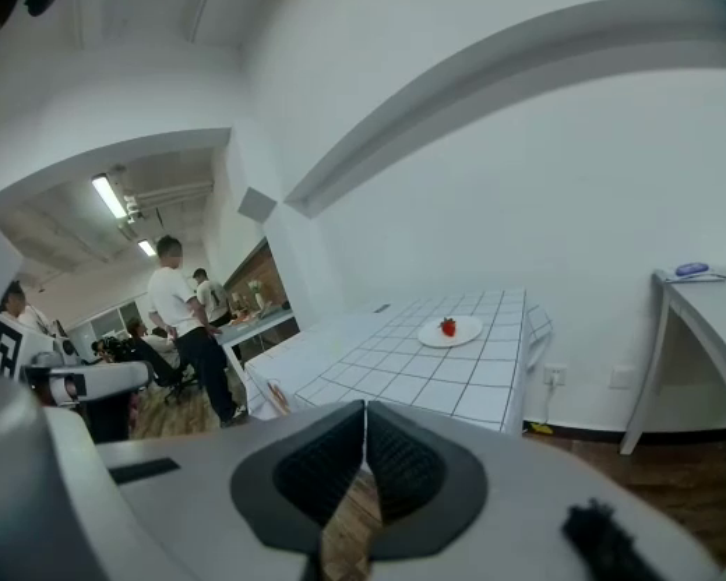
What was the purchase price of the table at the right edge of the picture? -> The photograph does not show the table's price, so it cannot be determined.
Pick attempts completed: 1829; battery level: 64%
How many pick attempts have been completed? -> A total of 1829 pick attempts have been completed.
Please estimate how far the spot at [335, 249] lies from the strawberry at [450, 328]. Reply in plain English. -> Estimated: 93 centimeters.
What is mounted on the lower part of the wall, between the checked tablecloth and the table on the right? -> Electrical wall outlets
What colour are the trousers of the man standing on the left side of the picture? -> The trousers are dark, close to black or navy.
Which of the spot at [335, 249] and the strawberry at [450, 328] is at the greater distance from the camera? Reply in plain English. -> The spot at [335, 249] is more distant.
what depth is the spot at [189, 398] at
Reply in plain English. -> Somewhere near 213 centimeters.
